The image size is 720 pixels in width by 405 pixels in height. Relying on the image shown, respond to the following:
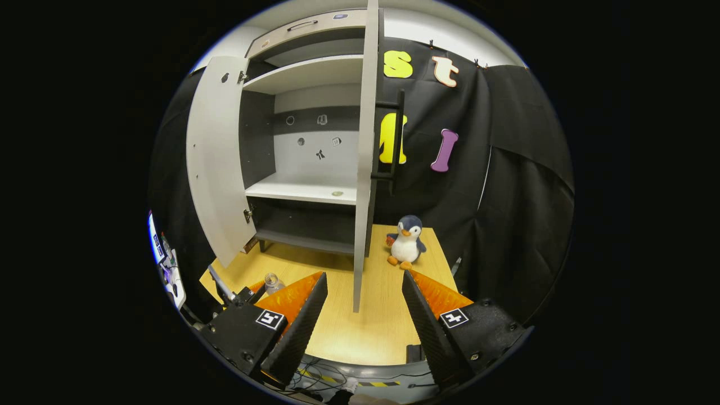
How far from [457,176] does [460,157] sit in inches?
5.27

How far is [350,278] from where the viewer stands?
60.0cm

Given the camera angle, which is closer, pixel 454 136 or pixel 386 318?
pixel 386 318

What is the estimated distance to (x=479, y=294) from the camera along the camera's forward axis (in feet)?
2.730

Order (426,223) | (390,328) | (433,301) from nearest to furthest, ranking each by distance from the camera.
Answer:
1. (433,301)
2. (390,328)
3. (426,223)

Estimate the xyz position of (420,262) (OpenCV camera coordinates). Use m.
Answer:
(0.259, 0.229, 0.676)

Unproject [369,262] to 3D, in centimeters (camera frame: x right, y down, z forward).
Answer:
(3.7, 21.7, 68.2)

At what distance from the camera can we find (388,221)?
108.2cm

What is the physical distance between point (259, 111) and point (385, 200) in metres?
0.861

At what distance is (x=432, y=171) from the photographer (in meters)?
0.873

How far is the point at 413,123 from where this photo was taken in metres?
0.722

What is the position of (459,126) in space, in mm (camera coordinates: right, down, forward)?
(561, -570, 688)

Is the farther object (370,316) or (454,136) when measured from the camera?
(454,136)

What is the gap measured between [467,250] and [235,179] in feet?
4.779

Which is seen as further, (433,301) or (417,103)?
(417,103)

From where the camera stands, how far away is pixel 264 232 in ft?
2.009

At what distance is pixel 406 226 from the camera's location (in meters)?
0.602

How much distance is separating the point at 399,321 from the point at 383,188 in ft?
2.504

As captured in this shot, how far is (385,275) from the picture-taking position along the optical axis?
61.4 cm

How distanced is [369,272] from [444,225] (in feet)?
2.346

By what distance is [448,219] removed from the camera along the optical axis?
1036 millimetres

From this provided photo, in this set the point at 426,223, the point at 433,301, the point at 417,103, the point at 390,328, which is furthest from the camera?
the point at 426,223

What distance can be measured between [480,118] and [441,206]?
0.732 metres
